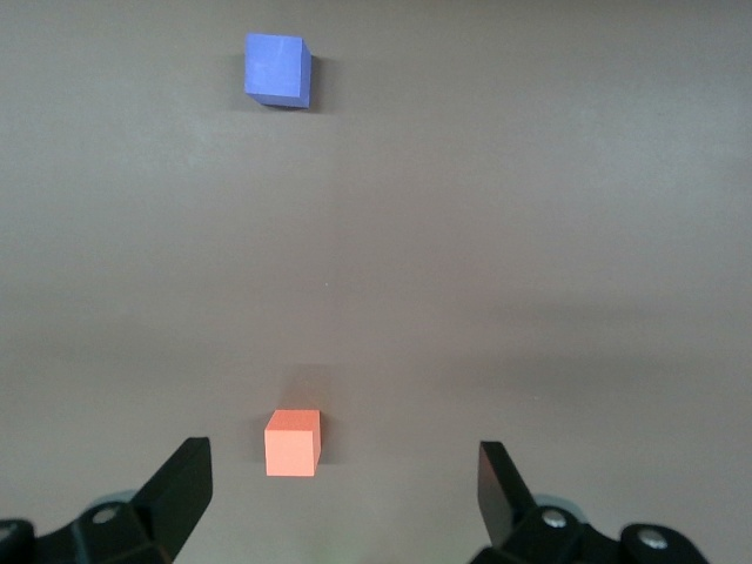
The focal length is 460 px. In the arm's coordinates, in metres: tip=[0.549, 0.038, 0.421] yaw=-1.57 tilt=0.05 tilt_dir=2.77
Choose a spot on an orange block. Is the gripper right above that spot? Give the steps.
Orange block: at (294, 429)
Going straight down, the gripper lands at: (373, 276)
Gap right in the image ≈ -0.101 m
Gap up in the image ≈ -0.187 m
Image right, in the arm's axes = (cos(yaw), sin(yaw)) = (cos(-1.57), sin(-1.57)) = (0.001, -1.000)
Image up, in the arm's axes = (-sin(yaw), cos(yaw)) = (1.000, 0.001)
Move = gap right × image right + gap up × image up = -0.101 × (0.001, -1.000) + (-0.187) × (1.000, 0.001) = (-0.187, 0.101) m
New position = tip + move = (0.549, 0.038) + (-0.187, 0.101) = (0.362, 0.139) m
Distance to move = √((-0.187)² + 0.101²) = 0.213 m
Lined up (within 0.02 m)? 0.213 ≥ 0.02, so no
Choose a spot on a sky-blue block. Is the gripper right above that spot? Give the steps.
Sky-blue block: at (277, 59)
Going straight down, the gripper lands at: (373, 276)
Gap right in the image ≈ -0.096 m
Gap up in the image ≈ 0.242 m
Image right, in the arm's axes = (cos(yaw), sin(yaw)) = (cos(-1.57), sin(-1.57)) = (0.001, -1.000)
Image up, in the arm's axes = (-sin(yaw), cos(yaw)) = (1.000, 0.001)
Move = gap right × image right + gap up × image up = -0.096 × (0.001, -1.000) + 0.242 × (1.000, 0.001) = (0.242, 0.096) m
New position = tip + move = (0.549, 0.038) + (0.242, 0.096) = (0.791, 0.134) m
Distance to move = √(0.242² + 0.096²) = 0.260 m
Lined up (within 0.02 m)? 0.260 ≥ 0.02, so no
